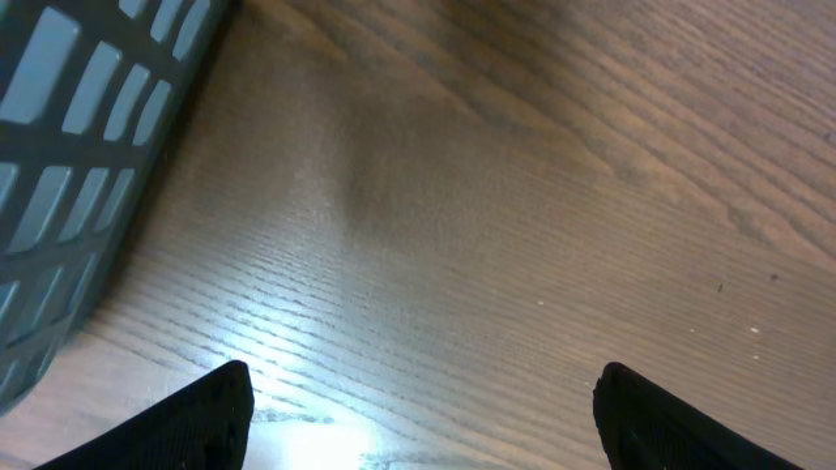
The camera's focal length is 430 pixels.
Operator here: in the gripper camera, should I jog up or down to aim at the gray basket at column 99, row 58? Tell me briefly. Answer: Up, in its own frame.
Would the gray basket remain out ahead of the end effector after it moves 8cm forward? True or false? Answer: False.
Relative to where the hand is now, is the gray basket left or right? Tell me briefly. Answer: Confirmed: left.
